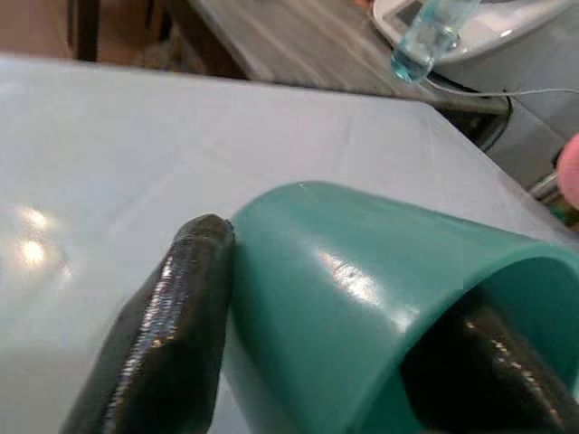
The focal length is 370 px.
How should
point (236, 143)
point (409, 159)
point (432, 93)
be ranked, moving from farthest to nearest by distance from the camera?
1. point (432, 93)
2. point (409, 159)
3. point (236, 143)

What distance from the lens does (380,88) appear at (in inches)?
20.06

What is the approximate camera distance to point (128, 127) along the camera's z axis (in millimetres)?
249

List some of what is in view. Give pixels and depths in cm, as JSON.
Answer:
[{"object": "cup", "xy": [363, 290], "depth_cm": 6.5}]

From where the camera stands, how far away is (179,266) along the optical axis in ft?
0.225

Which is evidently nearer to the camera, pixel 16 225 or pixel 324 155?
pixel 16 225

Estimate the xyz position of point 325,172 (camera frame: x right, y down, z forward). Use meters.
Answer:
(0.030, -0.034, 0.307)

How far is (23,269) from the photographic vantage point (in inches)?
6.31

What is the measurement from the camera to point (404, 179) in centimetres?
35.6

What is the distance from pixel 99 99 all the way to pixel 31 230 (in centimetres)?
12.1

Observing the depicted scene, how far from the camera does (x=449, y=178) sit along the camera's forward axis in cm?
39.6

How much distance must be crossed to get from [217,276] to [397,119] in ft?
1.430

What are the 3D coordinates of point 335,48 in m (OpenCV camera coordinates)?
(0.070, -0.251, 0.556)

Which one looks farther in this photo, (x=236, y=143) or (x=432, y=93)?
(x=432, y=93)

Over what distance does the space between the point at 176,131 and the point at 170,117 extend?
17 mm

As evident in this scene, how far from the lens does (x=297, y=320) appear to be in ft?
0.226

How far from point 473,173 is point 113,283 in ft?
1.345

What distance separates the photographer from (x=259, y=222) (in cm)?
9.3
